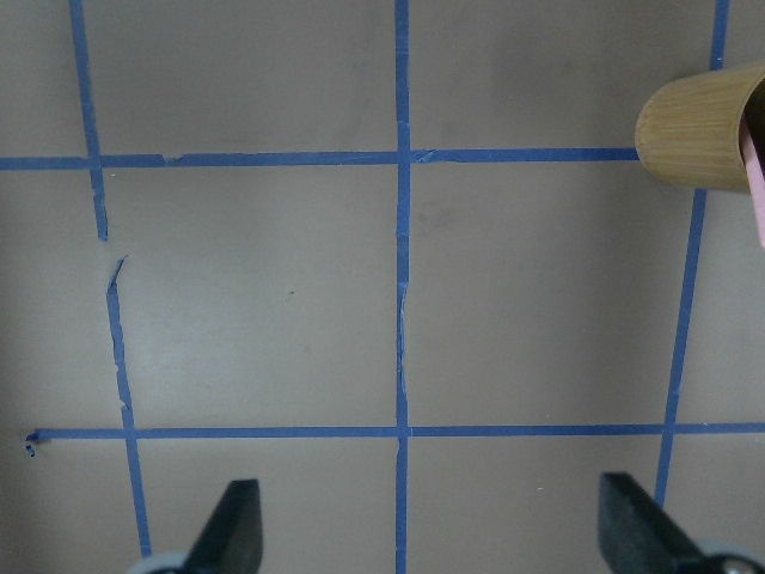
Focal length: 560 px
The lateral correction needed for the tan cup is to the right.
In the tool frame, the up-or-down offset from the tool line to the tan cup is 13.5 centimetres up.
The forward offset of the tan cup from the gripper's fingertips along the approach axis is 21.5 centimetres.
